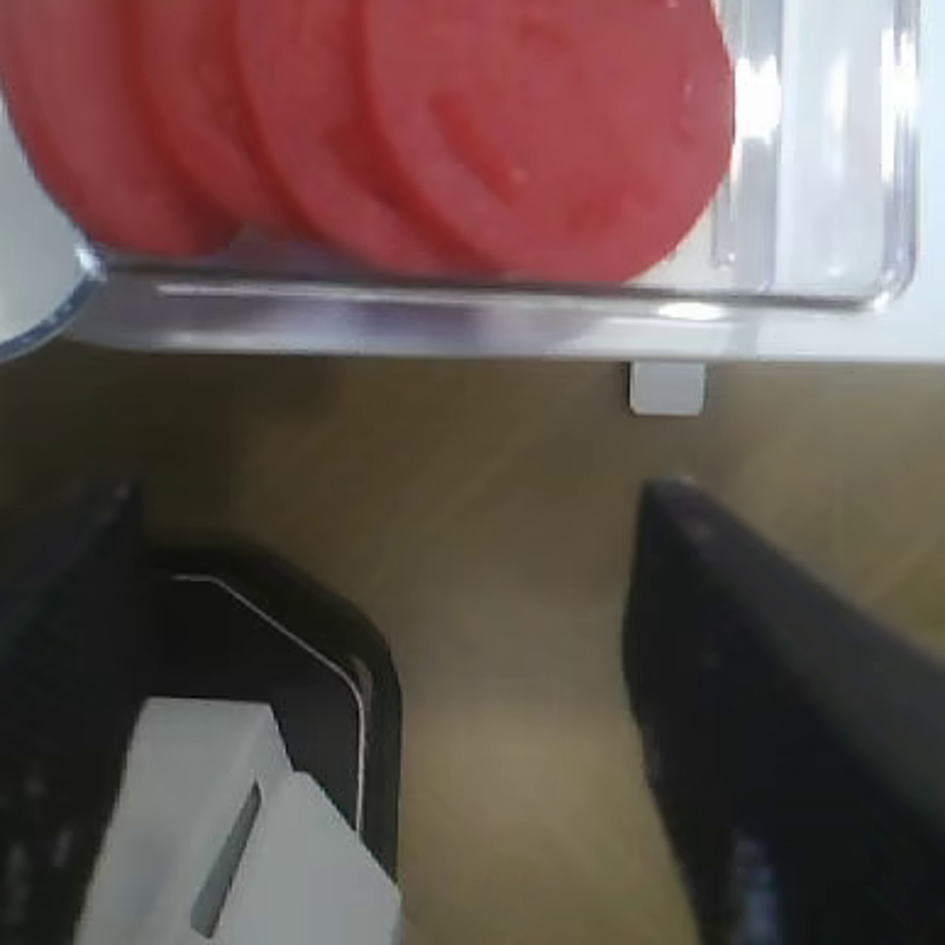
[request] Is the tomato slices at (377, 45) less than 5 cm from the gripper's fingertips?
[reply] no
